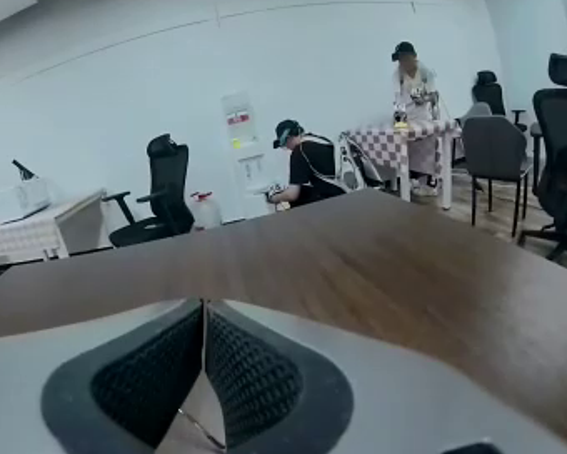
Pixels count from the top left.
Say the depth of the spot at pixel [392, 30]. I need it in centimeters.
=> 239.6 cm
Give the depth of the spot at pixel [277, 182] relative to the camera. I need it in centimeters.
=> 229.5 cm
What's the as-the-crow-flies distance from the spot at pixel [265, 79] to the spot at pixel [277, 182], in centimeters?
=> 100.7 cm
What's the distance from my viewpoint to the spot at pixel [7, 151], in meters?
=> 1.521 m
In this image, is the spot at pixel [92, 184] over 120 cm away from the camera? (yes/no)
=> yes
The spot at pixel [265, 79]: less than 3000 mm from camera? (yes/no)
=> yes
